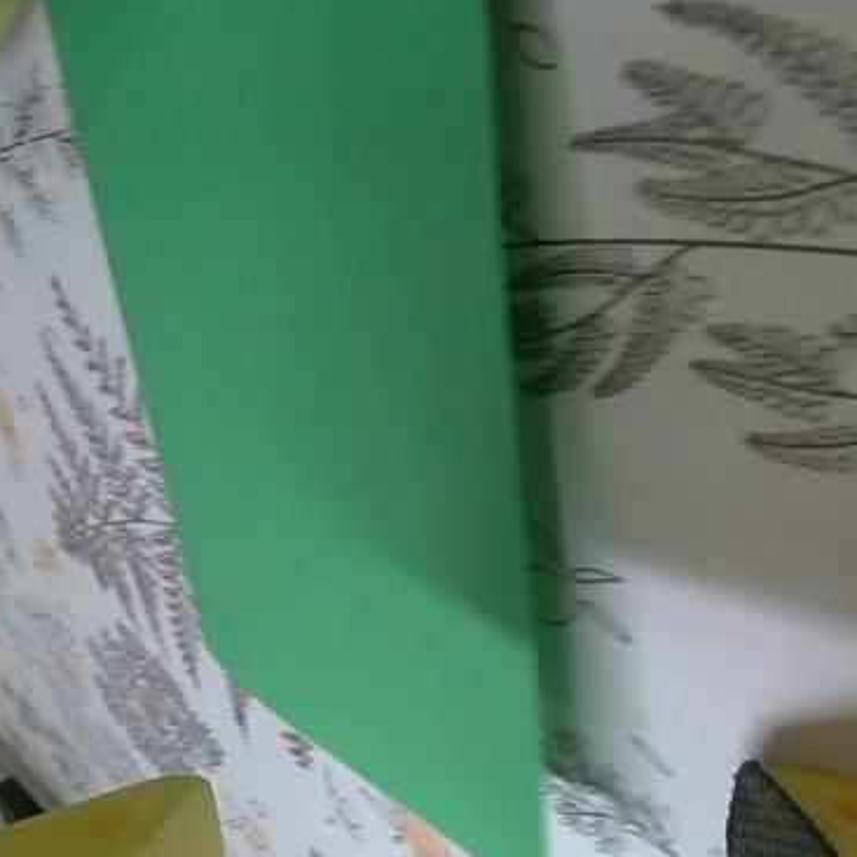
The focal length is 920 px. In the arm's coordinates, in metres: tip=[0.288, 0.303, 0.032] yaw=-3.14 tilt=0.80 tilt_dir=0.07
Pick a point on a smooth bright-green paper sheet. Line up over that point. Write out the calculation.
Smooth bright-green paper sheet: at (279, 59)
Where the gripper would land: (607, 709)
Offset right in the image ≈ -0.046 m
Offset up in the image ≈ 0.067 m
Image right, in the arm's axes = (cos(yaw), sin(yaw)) = (cos(-3.14), sin(-3.14)) = (-1.000, -0.002)
Image up, in the arm's axes = (-sin(yaw), cos(yaw)) = (0.002, -1.000)
Move = offset right × image right + offset up × image up = -0.046 × (-1.000, -0.002) + 0.067 × (0.002, -1.000) = (0.046, -0.067) m
New position = tip + move = (0.288, 0.303) + (0.046, -0.067) = (0.334, 0.236) m
Length of the move = √(0.046² + (-0.067)²) = 0.081 m
Lined up already (within 0.02 m)? 0.081 ≥ 0.02, so no
